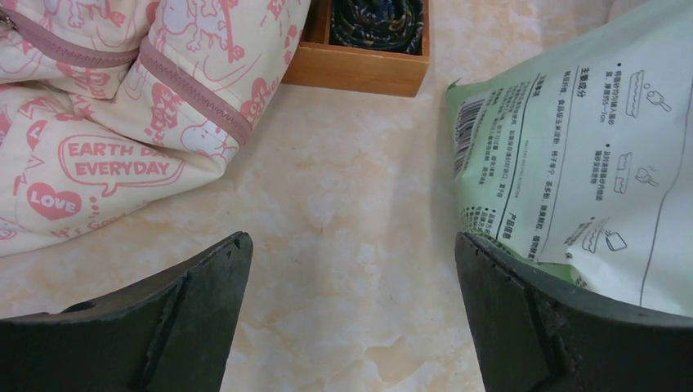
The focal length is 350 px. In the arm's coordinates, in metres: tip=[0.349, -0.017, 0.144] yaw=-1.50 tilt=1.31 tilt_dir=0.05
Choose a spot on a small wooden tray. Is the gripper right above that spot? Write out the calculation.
Small wooden tray: pixel (328, 65)
Spot straight below the gripper: (340, 294)
Gap right in the image ≈ -0.016 m
Gap up in the image ≈ 0.187 m
Image right, in the arm's axes = (cos(yaw), sin(yaw)) = (cos(-1.50), sin(-1.50)) = (0.071, -0.997)
Image up, in the arm's axes = (-sin(yaw), cos(yaw)) = (0.997, 0.071)
Move = gap right × image right + gap up × image up = -0.016 × (0.071, -0.997) + 0.187 × (0.997, 0.071) = (0.185, 0.029) m
Goal = tip + move = (0.349, -0.017) + (0.185, 0.029) = (0.534, 0.012) m
Distance to move = √(0.185² + 0.029²) = 0.187 m
Lined up (within 0.02 m)? 0.187 ≥ 0.02, so no
